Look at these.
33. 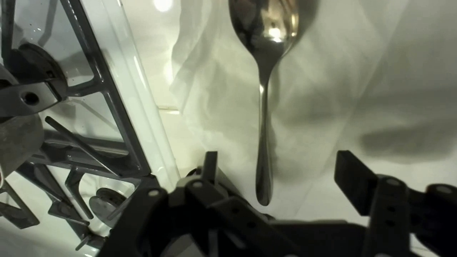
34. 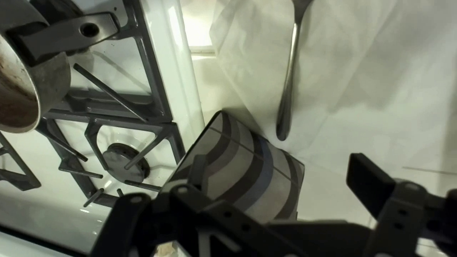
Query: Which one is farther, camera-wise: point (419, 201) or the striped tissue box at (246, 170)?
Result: The striped tissue box at (246, 170)
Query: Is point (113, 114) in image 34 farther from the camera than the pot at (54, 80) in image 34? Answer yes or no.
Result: Yes
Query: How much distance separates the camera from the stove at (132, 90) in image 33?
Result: 24.0 cm
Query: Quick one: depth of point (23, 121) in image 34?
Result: 30.9 cm
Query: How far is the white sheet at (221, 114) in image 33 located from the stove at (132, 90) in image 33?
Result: 9.3 cm
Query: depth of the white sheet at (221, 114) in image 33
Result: 20.6 cm
